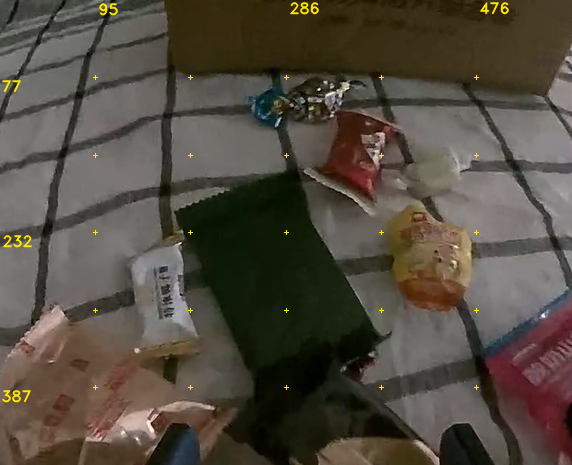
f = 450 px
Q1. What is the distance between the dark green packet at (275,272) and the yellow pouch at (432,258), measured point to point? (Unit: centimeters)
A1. 5.9 cm

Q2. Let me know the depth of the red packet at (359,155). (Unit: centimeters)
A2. 19.1 cm

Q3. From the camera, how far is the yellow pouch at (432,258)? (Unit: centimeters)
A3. 16.1 cm

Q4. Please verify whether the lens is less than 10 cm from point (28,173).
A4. no

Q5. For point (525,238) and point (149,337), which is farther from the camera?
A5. point (525,238)

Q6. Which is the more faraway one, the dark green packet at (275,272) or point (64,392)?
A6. the dark green packet at (275,272)

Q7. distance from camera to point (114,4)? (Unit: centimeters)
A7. 33.3 cm

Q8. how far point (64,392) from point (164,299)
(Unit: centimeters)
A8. 5.1 cm

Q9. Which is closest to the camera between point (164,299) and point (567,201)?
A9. point (164,299)

